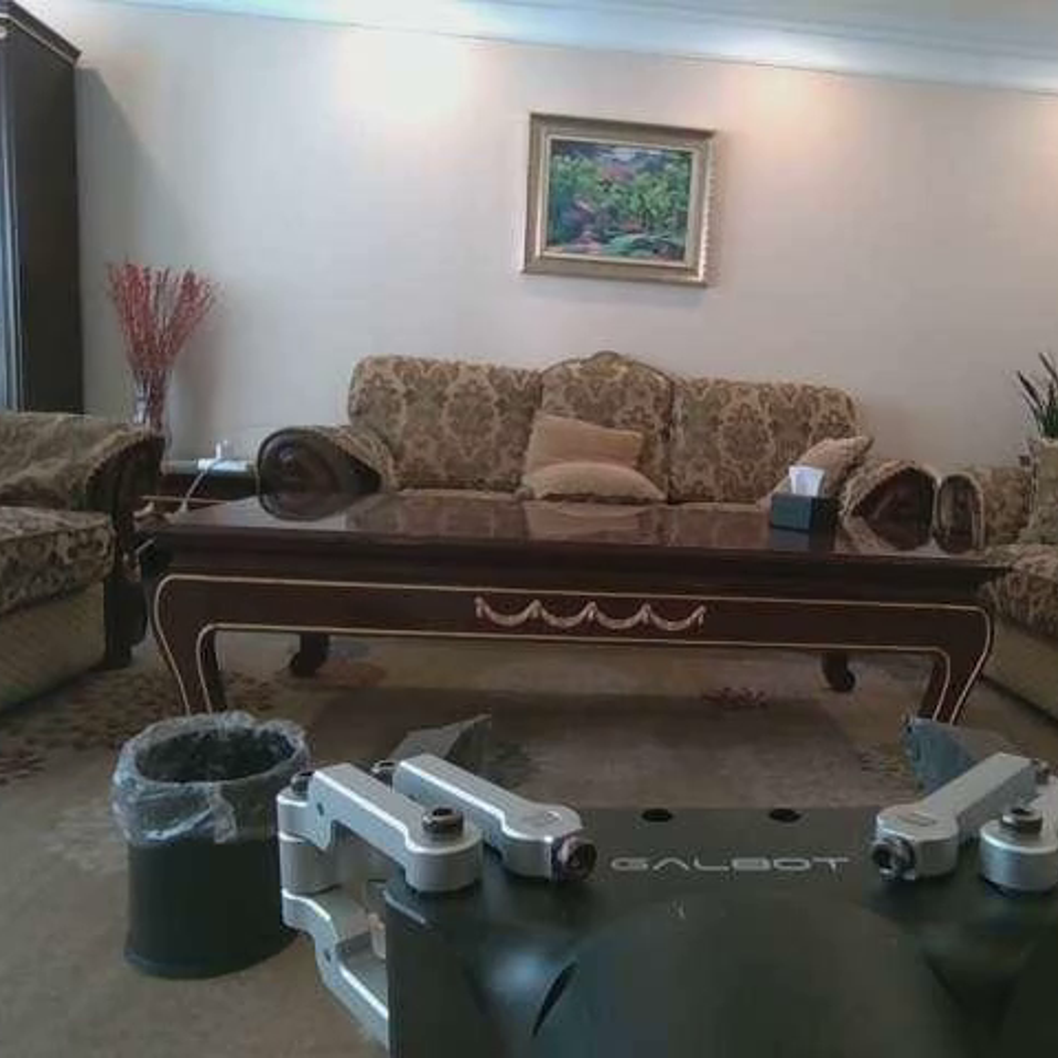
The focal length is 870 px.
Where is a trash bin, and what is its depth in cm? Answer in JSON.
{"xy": [208, 838], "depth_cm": 107.1}
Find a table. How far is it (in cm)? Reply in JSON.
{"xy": [583, 554], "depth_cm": 166.9}
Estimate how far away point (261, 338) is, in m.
3.592
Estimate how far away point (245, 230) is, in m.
3.535
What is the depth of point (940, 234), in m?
3.781
